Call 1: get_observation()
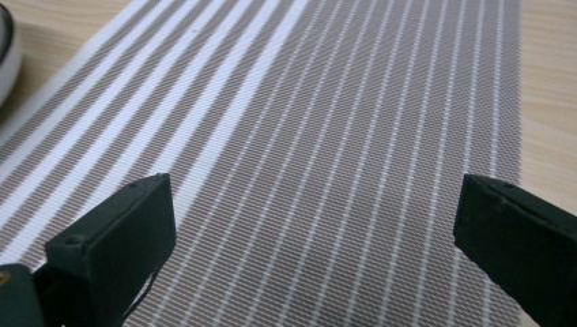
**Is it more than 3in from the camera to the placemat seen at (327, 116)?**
yes

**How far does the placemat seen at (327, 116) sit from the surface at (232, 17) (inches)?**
4.9

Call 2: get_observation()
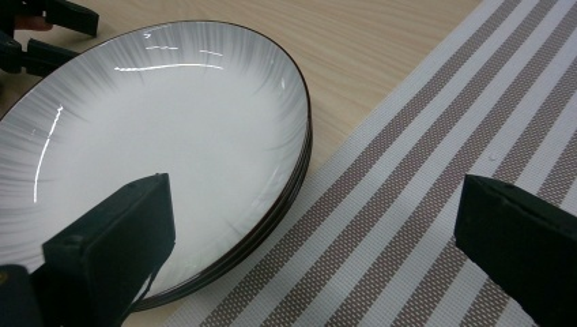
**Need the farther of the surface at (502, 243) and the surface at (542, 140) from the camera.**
surface at (542, 140)

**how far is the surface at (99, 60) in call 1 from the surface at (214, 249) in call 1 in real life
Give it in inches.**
6.9

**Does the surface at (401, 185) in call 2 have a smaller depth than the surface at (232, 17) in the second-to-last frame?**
yes

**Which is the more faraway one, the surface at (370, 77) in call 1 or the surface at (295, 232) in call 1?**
surface at (370, 77) in call 1

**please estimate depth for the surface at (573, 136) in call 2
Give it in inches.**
7.0

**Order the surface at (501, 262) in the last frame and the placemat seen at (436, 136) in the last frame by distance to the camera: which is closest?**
surface at (501, 262) in the last frame

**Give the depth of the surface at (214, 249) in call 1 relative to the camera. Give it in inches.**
5.5

